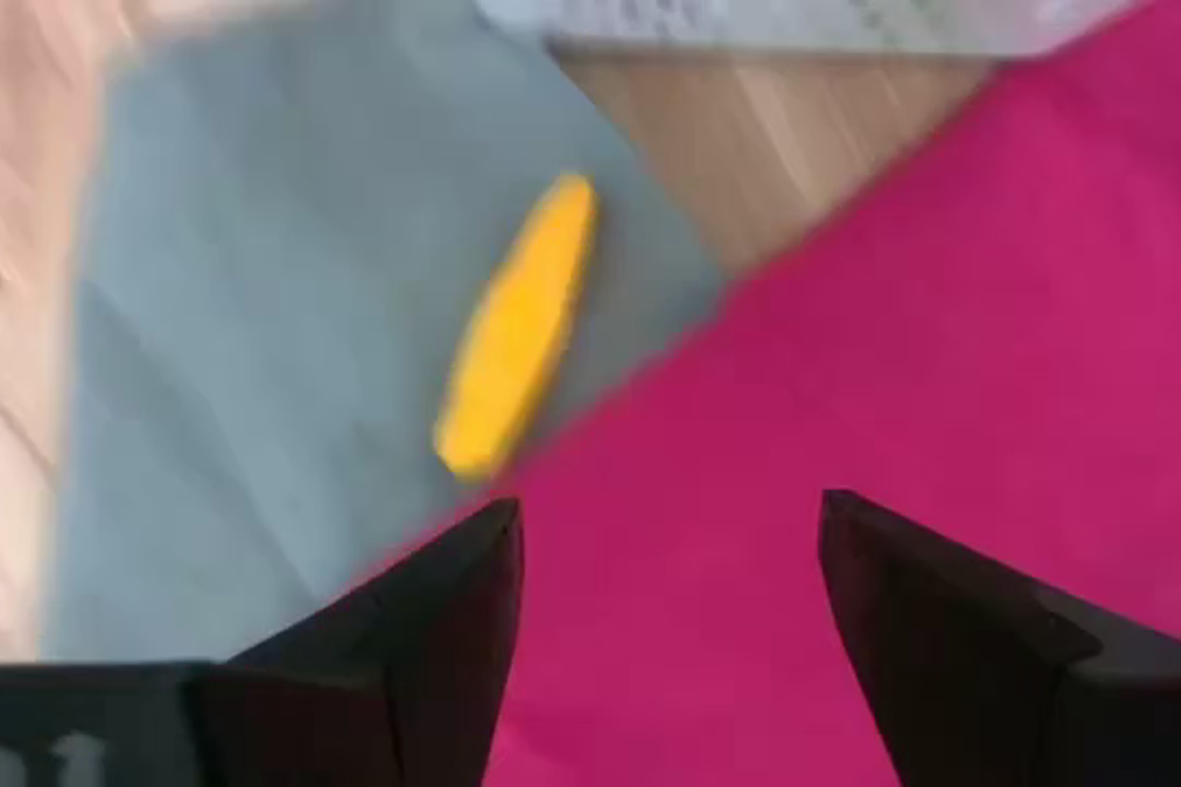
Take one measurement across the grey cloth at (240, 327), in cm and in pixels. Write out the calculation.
Real size ~ 14.2 cm
Edge pixels: (63, 463), (566, 79)
Apparent size = sqrt((566 - 63)**2 + (463 - 79)**2) = 633 px
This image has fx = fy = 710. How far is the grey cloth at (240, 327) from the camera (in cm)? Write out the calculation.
Depth = focal length * real size / apparent size = 710 * 14.2 / 633 = 15.9 cm
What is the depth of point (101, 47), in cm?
16.2
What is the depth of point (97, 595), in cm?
15.8
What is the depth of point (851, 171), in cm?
14.7
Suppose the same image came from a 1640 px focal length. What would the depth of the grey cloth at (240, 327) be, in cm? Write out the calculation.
Depth = focal length * real size / apparent size = 1640 * 14.2 / 633 = 36.8 cm
